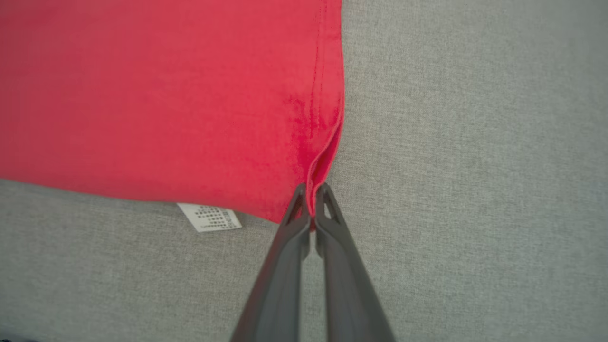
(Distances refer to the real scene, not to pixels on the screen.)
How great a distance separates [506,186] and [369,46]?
0.465 ft

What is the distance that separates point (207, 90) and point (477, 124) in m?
0.192

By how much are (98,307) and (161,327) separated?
0.139 feet

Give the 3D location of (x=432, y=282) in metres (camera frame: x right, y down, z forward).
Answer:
(0.082, 0.072, 0.147)

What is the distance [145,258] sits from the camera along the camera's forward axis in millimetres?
142

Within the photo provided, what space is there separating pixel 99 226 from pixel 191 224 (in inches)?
2.31

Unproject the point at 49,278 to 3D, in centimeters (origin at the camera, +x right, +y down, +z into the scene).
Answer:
(-16.2, 6.9, 14.0)

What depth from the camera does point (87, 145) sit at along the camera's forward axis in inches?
5.58

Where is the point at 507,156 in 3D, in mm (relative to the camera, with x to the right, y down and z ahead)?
(148, -10, 166)

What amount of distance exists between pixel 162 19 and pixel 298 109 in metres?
0.122

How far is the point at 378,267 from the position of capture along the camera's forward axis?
14.7 cm

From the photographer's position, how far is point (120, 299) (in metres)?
0.141

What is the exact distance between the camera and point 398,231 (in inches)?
5.94

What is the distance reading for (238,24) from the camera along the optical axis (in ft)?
0.537

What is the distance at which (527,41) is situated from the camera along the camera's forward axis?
0.197 meters

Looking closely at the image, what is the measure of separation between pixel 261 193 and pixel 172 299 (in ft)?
0.285

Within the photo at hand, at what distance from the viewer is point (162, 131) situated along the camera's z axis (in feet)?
0.470

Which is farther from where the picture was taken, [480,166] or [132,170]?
[480,166]

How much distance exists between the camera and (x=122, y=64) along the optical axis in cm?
15.6

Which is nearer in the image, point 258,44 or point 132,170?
point 132,170
